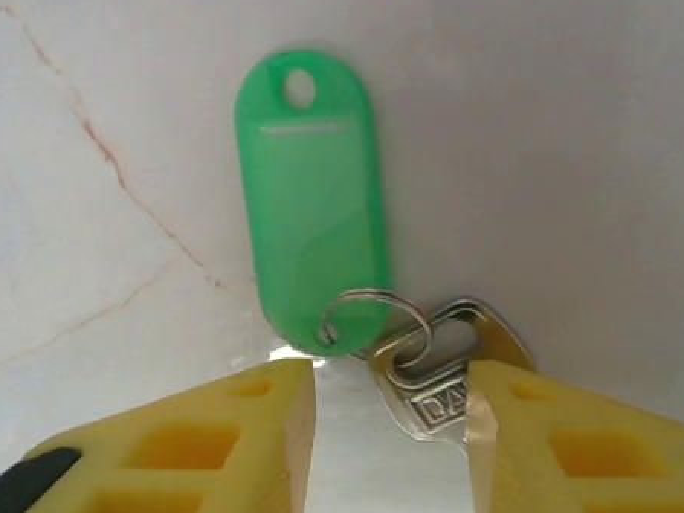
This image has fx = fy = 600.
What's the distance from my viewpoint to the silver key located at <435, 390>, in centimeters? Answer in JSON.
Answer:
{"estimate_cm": 9.7}
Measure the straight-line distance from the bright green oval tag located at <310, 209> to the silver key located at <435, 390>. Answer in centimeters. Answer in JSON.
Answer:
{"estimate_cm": 3.6}
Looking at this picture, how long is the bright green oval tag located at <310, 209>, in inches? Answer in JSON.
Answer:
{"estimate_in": 1.9}
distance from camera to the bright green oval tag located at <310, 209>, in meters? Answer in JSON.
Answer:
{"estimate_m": 0.092}
